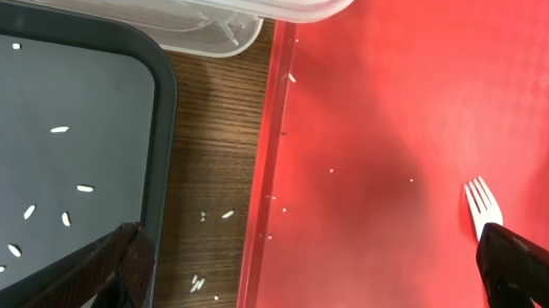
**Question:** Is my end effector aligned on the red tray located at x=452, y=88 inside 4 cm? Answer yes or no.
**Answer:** No

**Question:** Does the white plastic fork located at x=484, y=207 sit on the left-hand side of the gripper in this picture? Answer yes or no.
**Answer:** No

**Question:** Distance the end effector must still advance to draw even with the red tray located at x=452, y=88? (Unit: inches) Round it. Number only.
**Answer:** 6

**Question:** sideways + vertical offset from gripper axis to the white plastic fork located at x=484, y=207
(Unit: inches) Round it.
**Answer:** right: 5, then down: 4

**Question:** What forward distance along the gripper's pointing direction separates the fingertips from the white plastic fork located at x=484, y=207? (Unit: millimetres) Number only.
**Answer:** 129

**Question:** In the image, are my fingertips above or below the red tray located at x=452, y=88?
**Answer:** Below

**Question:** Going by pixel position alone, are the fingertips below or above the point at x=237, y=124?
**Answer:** Below

